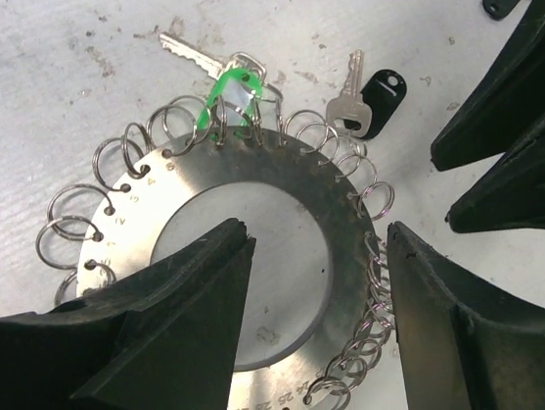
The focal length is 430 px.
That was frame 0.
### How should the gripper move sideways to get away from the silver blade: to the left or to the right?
right

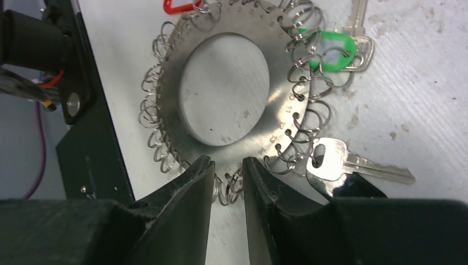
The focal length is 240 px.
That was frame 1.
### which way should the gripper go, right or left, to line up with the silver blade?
right

